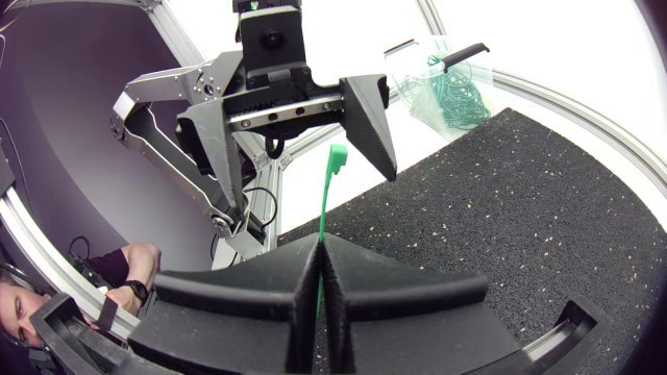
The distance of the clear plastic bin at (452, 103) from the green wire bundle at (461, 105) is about 2.3 cm.
